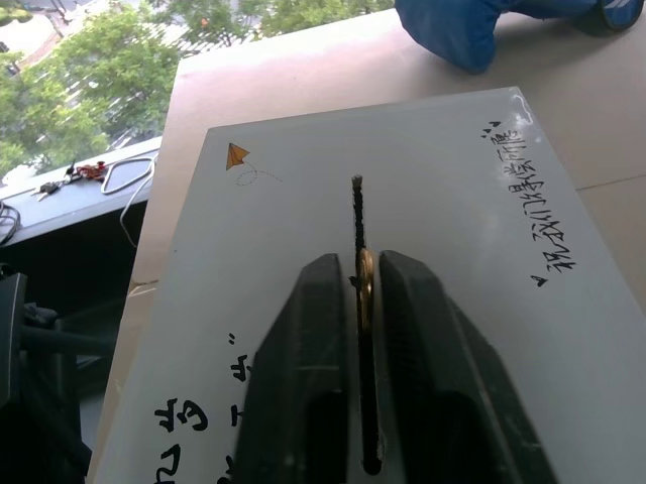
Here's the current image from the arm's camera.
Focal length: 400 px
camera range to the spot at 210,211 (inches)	5.6
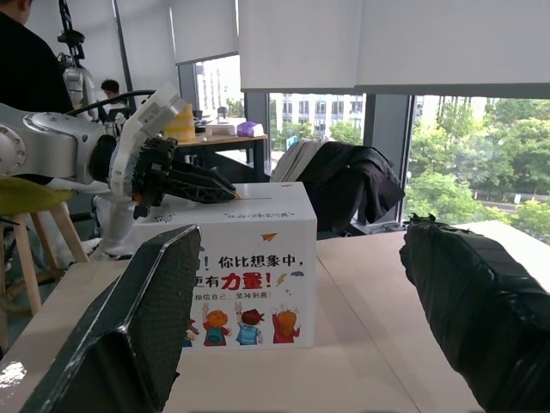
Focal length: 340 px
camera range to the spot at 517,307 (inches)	2.4
